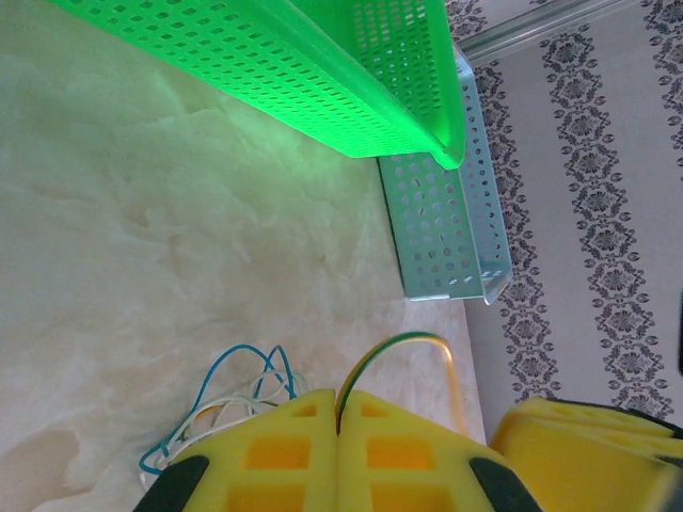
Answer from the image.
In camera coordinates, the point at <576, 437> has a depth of 12 centimetres.
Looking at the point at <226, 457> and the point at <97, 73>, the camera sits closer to the point at <226, 457>.
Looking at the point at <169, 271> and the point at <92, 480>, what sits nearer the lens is the point at <92, 480>.
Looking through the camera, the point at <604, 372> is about 61 centimetres away.
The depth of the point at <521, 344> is 67 centimetres.
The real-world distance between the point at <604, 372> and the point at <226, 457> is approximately 70 centimetres.
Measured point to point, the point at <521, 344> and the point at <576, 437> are 61 centimetres apart.
